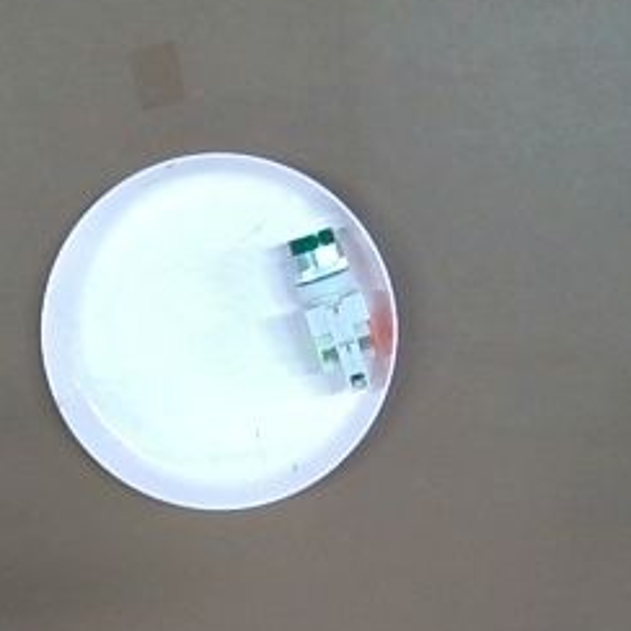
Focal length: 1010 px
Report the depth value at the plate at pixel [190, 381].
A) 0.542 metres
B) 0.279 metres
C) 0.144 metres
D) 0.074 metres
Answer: A
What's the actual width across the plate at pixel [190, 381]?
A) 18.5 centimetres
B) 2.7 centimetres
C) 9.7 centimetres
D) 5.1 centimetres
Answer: A
